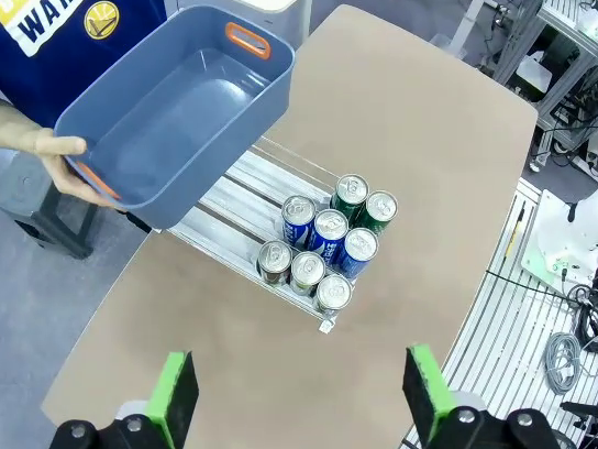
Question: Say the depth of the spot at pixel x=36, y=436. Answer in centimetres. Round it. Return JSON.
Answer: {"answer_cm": 132}

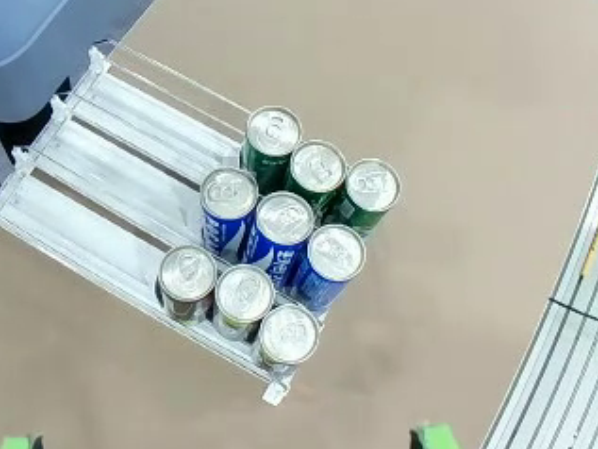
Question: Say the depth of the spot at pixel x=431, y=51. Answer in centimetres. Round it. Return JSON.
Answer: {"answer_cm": 83}

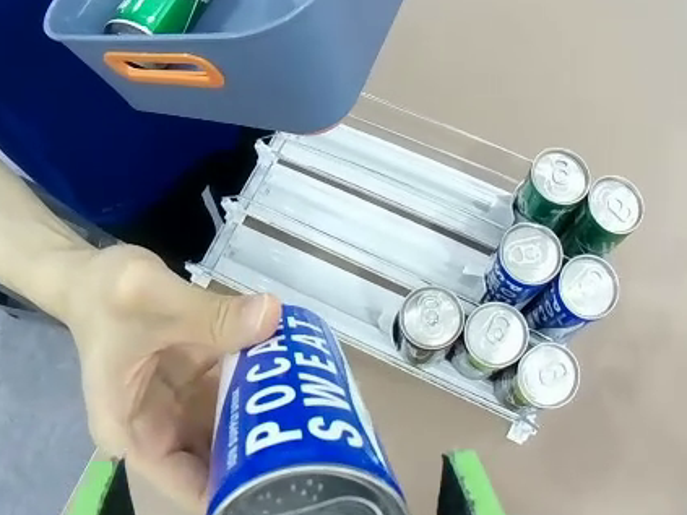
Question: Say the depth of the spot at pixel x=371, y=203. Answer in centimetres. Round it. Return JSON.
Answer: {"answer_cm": 62}

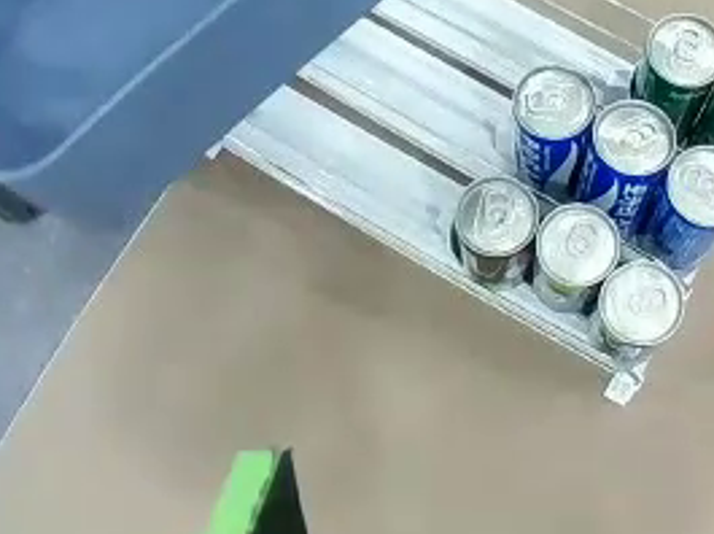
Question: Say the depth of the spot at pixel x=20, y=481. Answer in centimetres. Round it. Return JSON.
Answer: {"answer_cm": 73}

